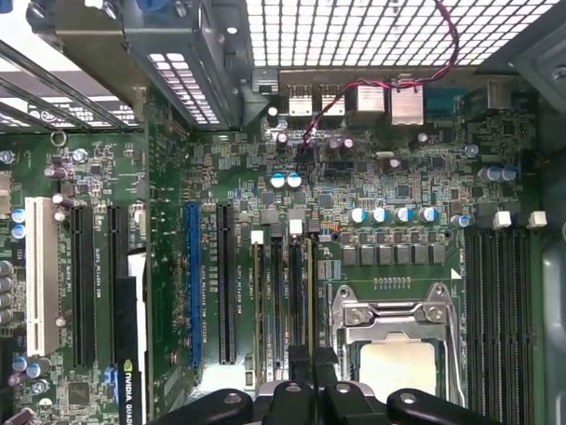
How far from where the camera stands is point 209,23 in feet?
0.402

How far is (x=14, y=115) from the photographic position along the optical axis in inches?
7.26

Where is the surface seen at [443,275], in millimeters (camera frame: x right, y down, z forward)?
(94, 37, 214)

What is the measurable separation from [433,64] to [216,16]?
10.9 cm

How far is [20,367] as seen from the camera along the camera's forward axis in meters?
0.200

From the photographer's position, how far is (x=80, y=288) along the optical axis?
0.202m

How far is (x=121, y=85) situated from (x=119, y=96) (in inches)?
0.51

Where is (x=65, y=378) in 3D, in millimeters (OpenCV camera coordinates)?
(-125, 96, 209)

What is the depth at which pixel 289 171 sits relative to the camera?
215 mm

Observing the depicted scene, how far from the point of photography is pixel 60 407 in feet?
0.683

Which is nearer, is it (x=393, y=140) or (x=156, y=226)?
(x=156, y=226)

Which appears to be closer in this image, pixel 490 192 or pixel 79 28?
pixel 79 28

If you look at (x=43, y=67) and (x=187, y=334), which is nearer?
(x=43, y=67)

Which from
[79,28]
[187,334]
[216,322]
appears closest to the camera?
[79,28]

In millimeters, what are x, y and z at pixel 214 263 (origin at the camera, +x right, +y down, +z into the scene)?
(-39, 29, 213)

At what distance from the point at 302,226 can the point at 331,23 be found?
9.7 cm

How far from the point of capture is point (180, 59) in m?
0.124

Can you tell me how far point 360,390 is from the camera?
10.8cm

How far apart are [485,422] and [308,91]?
6.54 inches

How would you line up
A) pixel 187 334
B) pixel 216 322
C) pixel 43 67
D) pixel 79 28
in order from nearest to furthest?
pixel 79 28 → pixel 43 67 → pixel 187 334 → pixel 216 322

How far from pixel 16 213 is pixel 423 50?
0.743 feet

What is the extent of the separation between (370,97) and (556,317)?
6.62 inches

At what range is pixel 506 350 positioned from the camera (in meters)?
0.209
